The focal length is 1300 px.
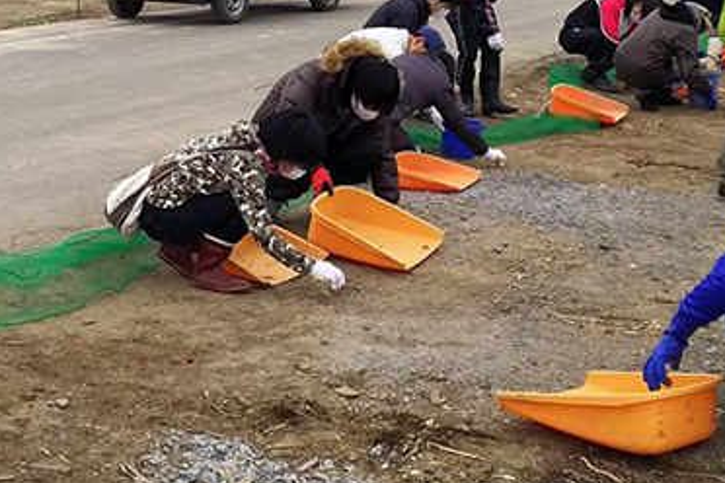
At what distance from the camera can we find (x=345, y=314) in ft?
17.6

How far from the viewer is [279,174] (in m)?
5.55

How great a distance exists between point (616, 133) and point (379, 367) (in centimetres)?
521

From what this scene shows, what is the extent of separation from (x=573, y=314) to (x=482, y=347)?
0.62 m

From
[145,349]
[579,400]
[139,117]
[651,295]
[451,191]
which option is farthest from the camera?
[139,117]

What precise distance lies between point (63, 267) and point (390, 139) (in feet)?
6.91

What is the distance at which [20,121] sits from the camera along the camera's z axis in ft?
29.9

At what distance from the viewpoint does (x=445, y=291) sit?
5750 millimetres

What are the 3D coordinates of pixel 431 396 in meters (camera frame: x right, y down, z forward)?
(0.23, 0.53, 4.56)

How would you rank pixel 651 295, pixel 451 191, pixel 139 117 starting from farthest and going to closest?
pixel 139 117 → pixel 451 191 → pixel 651 295

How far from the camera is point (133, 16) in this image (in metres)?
15.8

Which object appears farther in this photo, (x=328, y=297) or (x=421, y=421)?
(x=328, y=297)

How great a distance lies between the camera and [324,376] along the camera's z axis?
4673mm

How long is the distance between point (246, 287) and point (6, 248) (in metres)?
1.31

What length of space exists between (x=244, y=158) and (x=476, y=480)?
1953mm

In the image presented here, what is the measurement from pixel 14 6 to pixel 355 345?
13.5 m

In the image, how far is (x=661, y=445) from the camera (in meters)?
4.09

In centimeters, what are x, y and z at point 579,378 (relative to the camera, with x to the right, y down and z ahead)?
(78, 49, 482)

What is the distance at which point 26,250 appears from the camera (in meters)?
6.07

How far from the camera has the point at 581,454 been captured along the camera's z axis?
162 inches

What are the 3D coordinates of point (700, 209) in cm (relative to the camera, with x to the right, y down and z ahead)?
(185, -18, 737)

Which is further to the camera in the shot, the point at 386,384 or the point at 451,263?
the point at 451,263

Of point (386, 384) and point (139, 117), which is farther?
point (139, 117)
